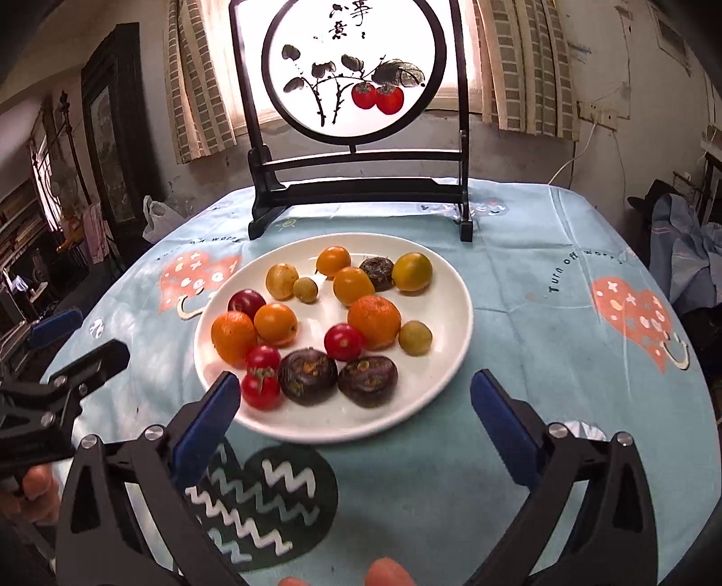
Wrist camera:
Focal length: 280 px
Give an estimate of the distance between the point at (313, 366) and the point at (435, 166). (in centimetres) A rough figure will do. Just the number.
96

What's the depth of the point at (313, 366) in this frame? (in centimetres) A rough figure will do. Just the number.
19

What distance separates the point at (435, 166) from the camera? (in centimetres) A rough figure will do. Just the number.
93

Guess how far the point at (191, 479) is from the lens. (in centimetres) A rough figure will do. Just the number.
6

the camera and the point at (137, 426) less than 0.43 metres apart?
Yes.

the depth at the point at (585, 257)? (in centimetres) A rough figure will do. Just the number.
28

